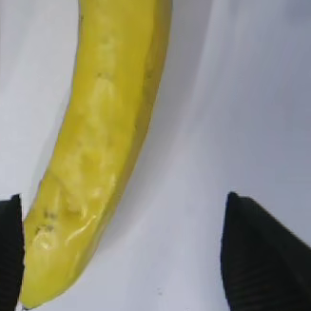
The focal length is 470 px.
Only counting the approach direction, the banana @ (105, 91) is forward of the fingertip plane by 2.4 inches.
